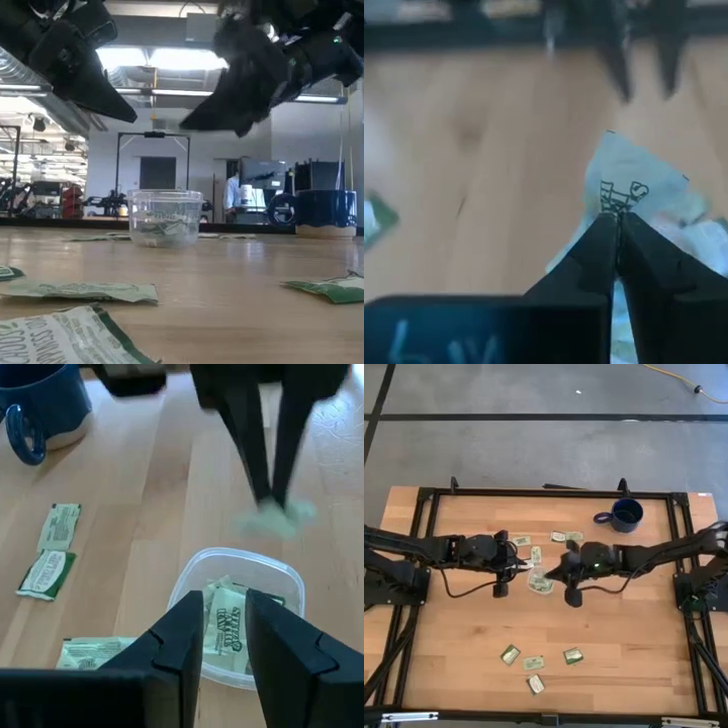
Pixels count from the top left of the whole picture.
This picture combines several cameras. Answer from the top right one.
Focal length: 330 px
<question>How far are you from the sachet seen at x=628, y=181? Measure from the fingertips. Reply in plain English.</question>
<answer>Right now, the sachet seen at x=628, y=181 is 19 mm from the gripper tips.</answer>
